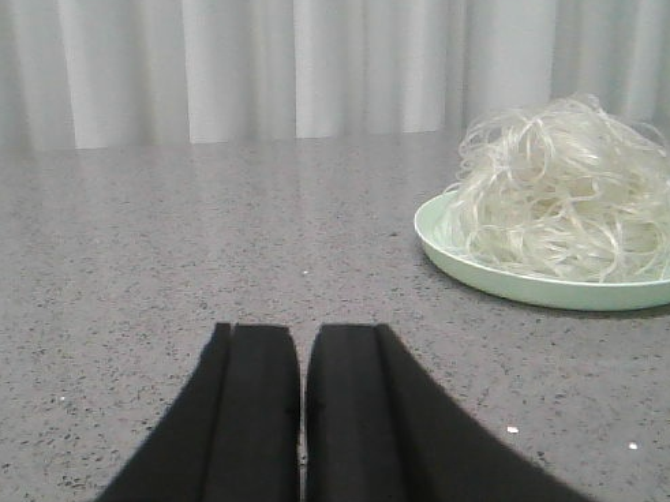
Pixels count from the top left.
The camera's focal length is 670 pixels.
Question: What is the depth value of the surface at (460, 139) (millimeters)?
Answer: 750 mm.

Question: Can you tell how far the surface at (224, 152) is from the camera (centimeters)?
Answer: 73.9 cm.

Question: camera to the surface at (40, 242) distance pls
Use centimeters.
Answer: 48.2 cm.

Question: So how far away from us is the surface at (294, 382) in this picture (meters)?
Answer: 0.098 m.

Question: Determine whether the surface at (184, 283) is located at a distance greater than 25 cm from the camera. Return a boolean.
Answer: True

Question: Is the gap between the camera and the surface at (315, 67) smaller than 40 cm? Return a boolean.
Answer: False

